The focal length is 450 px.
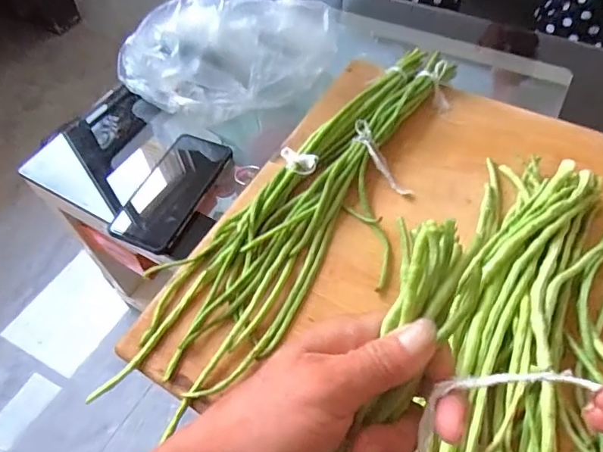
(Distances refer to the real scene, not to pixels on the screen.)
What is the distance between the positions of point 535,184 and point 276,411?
1.293ft

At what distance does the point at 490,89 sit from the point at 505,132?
756 mm

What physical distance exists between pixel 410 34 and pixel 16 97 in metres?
1.237

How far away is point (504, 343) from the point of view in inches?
15.25

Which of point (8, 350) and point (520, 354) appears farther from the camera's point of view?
point (8, 350)

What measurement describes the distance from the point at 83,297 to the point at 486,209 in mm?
846

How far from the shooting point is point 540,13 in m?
1.033

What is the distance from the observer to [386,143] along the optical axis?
0.545m

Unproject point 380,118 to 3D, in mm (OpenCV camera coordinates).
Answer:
(93, -128, 535)

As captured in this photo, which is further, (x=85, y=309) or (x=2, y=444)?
(x=85, y=309)

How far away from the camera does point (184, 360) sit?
410mm

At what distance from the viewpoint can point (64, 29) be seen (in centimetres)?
149.2

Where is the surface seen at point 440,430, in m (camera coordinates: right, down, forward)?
(0.068, 0.100, 0.224)

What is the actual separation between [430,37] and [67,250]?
1.060 metres

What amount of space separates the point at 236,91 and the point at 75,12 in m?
1.263

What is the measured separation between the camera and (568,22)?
969 millimetres

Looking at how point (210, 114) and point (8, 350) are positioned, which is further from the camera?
point (8, 350)

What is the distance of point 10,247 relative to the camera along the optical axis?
1005mm

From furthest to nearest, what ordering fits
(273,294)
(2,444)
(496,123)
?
1. (2,444)
2. (496,123)
3. (273,294)

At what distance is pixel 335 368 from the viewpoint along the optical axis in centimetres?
22.3

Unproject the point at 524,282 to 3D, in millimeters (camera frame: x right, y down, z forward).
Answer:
(200, 51, 414)

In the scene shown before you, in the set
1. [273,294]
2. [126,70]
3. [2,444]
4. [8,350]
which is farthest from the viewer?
[8,350]

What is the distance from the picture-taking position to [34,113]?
145.7 cm
